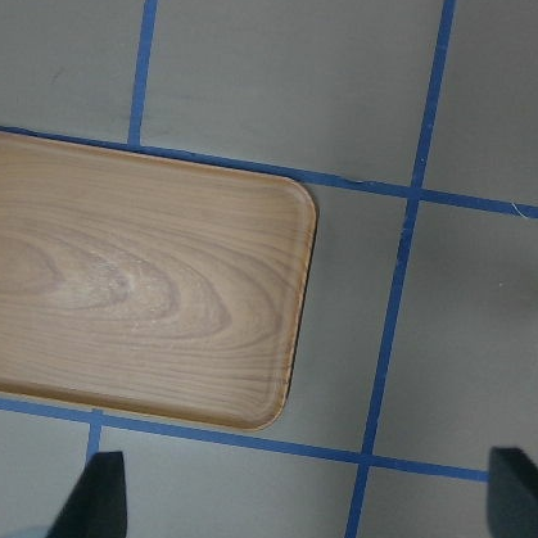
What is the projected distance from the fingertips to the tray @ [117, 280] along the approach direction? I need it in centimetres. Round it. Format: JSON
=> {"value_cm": 36}
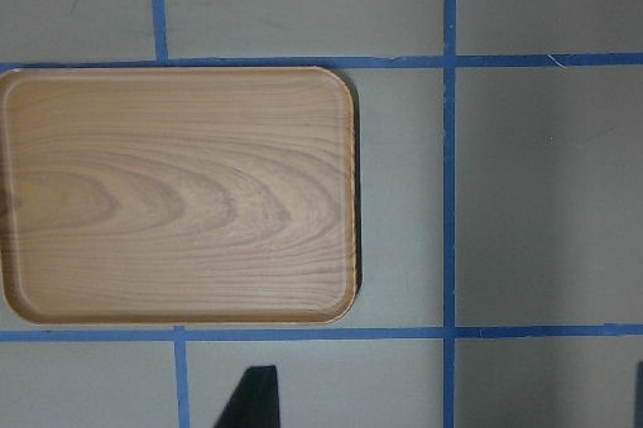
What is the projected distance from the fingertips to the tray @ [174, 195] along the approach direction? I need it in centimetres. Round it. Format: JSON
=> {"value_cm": 35}
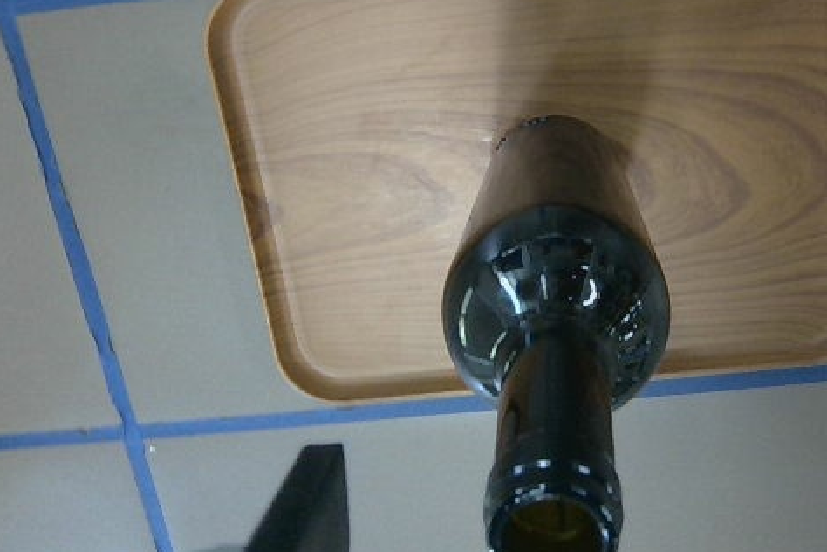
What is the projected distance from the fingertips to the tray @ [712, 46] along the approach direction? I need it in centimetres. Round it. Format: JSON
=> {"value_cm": 23}
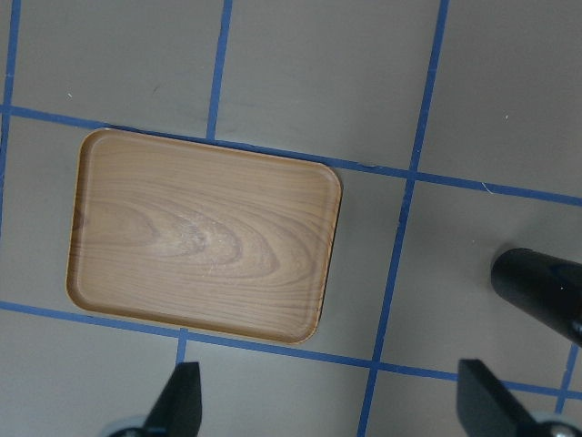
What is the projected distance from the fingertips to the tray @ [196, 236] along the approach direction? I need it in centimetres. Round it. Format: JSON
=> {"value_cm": 35}
